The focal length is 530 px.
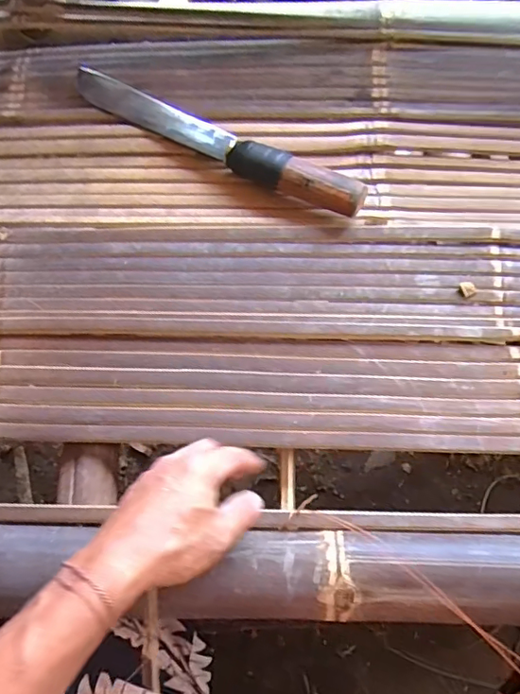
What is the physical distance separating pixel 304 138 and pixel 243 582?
0.420m

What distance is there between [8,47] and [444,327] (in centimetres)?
63.0

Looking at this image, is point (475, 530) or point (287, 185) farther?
point (287, 185)

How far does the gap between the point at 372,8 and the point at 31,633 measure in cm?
70.6

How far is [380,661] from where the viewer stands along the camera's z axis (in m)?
0.657

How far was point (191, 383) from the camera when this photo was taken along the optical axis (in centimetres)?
45.5

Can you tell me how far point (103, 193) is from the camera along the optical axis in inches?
21.25

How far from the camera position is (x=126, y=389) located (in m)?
0.456

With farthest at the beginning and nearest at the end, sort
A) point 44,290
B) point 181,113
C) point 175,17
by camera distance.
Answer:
1. point 175,17
2. point 181,113
3. point 44,290

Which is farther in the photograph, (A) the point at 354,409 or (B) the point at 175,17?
(B) the point at 175,17

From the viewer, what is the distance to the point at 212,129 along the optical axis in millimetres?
545

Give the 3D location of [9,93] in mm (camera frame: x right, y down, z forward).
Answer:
(-281, -285, 598)

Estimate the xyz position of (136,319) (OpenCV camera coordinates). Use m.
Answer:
(-0.111, -0.025, 0.481)

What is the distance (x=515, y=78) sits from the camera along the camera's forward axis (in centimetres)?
57.9

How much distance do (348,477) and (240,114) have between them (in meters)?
0.493

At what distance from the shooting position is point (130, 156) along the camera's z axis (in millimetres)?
543

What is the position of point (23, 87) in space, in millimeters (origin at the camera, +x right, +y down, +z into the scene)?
(-268, -294, 603)

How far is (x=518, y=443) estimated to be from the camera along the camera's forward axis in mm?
428

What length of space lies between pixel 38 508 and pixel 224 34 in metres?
0.552

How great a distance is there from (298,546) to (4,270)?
36.9 centimetres

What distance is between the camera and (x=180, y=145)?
21.19 inches

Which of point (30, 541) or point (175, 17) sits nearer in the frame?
point (30, 541)

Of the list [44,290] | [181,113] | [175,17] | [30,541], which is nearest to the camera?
[30,541]
